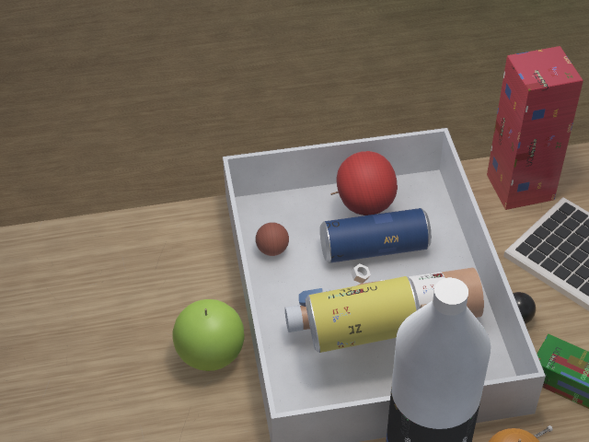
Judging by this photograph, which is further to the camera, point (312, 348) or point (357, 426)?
point (312, 348)

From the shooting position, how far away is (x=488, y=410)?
1208 millimetres

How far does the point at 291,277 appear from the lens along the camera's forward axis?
1365 mm

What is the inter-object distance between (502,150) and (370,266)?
9.11 inches

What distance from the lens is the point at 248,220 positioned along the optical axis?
143.1 centimetres

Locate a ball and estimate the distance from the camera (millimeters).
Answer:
[271,238], 1359 millimeters

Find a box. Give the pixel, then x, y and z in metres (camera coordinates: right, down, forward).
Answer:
(533, 126), at (0.293, -0.116, 1.337)

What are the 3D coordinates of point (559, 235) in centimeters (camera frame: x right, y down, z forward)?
(33.8, 1.8, 139.1)

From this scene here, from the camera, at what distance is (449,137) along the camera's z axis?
142.9 centimetres

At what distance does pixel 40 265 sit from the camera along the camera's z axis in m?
1.387

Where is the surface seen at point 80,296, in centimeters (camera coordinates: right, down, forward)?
(-26.6, 9.3, 135.3)

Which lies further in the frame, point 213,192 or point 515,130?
point 213,192

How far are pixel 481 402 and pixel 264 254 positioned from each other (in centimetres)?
35.1

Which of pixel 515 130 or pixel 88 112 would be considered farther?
pixel 88 112

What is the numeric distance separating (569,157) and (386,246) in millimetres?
330

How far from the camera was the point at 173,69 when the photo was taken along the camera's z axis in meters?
2.717

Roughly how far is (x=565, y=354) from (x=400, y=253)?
25.4cm

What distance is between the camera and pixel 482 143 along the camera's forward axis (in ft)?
8.289

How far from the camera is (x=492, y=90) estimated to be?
2.650 m
